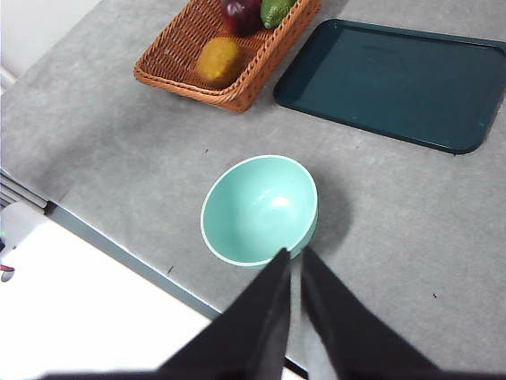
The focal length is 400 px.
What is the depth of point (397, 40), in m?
0.531
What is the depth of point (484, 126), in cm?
42.2
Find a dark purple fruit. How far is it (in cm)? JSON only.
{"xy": [240, 11], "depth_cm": 57.9}
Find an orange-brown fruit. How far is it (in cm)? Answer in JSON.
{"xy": [219, 59], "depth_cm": 53.2}
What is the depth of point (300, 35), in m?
0.597
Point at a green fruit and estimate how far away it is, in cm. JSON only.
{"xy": [279, 4], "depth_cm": 55.8}
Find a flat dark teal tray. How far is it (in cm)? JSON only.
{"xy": [398, 83], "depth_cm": 49.1}
